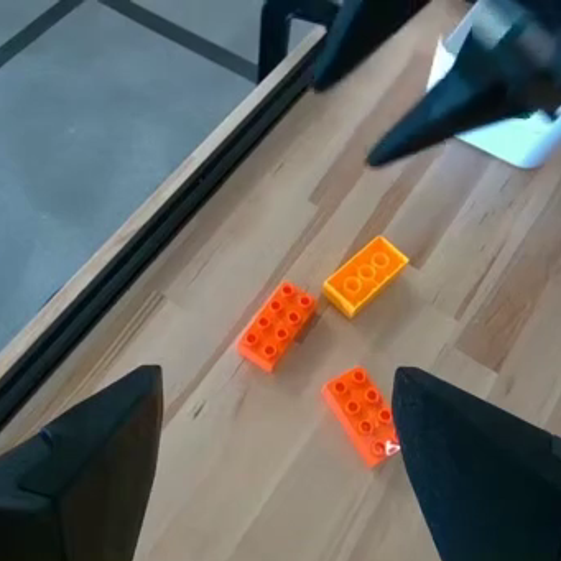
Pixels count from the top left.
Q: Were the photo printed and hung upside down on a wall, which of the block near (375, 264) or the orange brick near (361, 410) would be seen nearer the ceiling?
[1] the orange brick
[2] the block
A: 1
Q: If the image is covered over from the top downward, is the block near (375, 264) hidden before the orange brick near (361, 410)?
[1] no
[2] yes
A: 2
